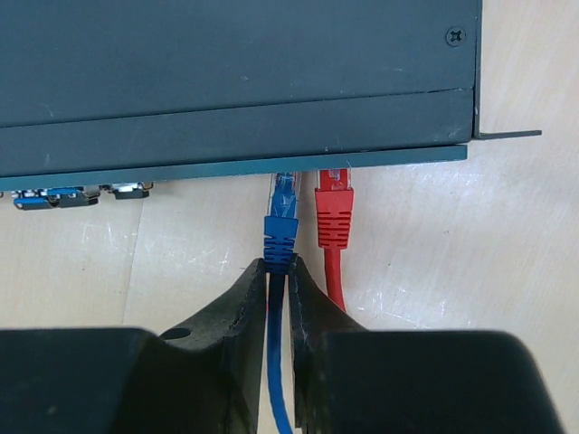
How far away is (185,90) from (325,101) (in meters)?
0.046

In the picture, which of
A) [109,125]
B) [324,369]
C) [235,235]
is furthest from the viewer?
[235,235]

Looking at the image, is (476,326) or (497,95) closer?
(497,95)

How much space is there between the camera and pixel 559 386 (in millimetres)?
179

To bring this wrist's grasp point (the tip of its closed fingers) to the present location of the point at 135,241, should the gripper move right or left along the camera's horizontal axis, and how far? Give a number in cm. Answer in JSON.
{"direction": "left", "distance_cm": 7.0}

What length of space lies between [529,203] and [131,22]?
17.6 cm

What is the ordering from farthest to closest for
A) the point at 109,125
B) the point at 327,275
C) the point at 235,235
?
the point at 235,235, the point at 327,275, the point at 109,125

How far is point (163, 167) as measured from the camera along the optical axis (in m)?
0.123

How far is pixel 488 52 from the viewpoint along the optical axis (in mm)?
150

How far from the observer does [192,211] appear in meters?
0.169

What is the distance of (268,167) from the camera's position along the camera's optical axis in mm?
124

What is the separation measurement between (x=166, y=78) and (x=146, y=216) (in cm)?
7.5

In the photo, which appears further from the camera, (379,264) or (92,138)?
(379,264)

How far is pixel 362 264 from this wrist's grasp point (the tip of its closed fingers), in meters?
0.044

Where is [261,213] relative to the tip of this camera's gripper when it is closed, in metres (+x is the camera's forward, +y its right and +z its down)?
(0.018, -0.009, -0.022)

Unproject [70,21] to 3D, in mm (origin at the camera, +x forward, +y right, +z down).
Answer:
(112, -70, -63)

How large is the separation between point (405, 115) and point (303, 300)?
0.067 m

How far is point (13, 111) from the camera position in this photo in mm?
119

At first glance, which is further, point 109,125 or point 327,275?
point 327,275

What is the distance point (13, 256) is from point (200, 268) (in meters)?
0.093

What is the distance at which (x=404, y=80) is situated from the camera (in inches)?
4.42

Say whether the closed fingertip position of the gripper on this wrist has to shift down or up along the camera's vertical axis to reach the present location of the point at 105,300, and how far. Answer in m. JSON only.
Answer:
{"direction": "down", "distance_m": 0.022}

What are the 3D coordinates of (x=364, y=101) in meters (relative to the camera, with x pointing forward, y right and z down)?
(0.114, 0.023, -0.038)

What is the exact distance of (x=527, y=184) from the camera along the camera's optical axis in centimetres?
16.0

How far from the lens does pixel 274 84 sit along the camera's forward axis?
0.376 ft

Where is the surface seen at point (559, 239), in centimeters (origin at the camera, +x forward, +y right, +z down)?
(16.4, 12.4, 0.9)

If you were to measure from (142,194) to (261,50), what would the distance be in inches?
3.06
